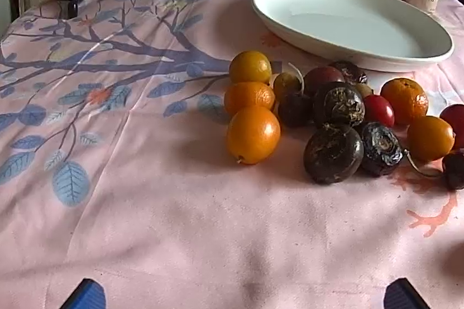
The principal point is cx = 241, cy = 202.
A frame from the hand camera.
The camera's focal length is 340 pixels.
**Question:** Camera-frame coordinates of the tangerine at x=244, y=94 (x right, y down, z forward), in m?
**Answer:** 0.001, -0.065, 0.247

